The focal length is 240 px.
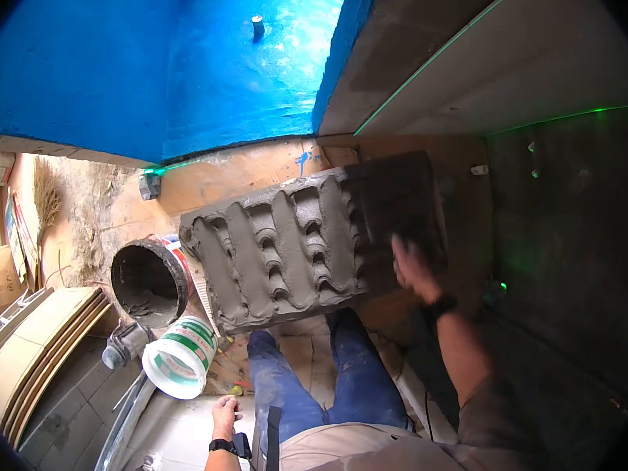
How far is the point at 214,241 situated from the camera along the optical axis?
24.29 inches

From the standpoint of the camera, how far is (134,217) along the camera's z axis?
0.910 meters

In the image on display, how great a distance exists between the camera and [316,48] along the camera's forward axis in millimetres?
888

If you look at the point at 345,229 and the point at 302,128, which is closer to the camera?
the point at 345,229

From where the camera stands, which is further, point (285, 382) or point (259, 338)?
point (259, 338)

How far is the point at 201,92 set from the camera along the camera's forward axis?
870mm

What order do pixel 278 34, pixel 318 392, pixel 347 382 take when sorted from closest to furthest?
pixel 347 382
pixel 278 34
pixel 318 392

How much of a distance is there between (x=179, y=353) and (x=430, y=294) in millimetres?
847

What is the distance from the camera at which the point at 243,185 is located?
3.124 ft

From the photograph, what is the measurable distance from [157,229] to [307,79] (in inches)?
37.33

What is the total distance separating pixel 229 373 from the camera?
3.439 feet

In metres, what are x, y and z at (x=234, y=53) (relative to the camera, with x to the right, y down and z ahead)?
(-0.373, -0.862, 0.860)

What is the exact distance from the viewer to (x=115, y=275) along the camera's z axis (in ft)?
2.033

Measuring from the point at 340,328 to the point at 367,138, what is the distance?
2.534 feet

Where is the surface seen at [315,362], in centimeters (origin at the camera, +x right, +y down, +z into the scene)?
(0.8, 63.4, 109.2)

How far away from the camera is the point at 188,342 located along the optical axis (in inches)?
31.10

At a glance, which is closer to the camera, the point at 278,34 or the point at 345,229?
the point at 345,229

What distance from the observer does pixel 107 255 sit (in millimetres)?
899

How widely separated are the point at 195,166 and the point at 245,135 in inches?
10.03

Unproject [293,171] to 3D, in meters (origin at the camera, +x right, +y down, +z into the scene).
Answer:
(-0.081, -0.255, 0.950)

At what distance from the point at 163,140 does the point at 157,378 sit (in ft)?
3.386

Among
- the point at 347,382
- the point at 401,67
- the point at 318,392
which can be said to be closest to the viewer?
the point at 401,67

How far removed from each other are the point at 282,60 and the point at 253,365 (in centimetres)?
126.7
